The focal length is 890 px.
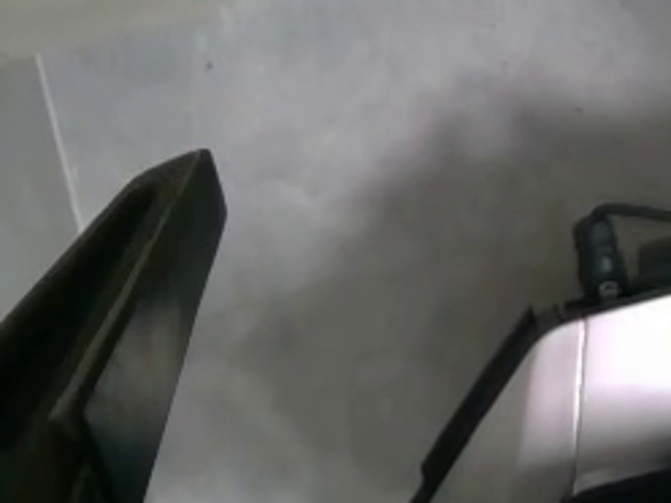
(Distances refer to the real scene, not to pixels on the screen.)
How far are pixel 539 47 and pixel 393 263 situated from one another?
21.2 cm

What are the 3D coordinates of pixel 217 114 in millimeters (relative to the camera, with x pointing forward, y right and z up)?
(733, -91, 112)

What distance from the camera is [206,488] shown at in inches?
30.96

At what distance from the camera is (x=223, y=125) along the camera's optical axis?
0.734m

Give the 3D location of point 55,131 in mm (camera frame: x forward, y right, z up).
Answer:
(760, -223, 99)

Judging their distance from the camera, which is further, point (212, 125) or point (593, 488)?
point (212, 125)

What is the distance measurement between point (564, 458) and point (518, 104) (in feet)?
1.035

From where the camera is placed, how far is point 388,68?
0.705 meters

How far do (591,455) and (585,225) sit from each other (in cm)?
13.2

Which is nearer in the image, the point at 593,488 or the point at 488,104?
the point at 593,488

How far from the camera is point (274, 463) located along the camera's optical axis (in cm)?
77.2

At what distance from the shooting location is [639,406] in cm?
47.0

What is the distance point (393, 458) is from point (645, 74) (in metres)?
0.382

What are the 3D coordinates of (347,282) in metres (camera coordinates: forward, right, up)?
(0.735, 0.013, -0.025)

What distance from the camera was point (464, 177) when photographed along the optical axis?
27.78 inches

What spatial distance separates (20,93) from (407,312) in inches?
13.69

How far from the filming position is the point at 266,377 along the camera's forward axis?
760 millimetres

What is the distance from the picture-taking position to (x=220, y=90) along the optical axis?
0.730m

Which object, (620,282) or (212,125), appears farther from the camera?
(212,125)

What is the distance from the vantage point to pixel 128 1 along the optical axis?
55.7 cm

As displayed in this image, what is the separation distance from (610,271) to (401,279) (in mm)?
254
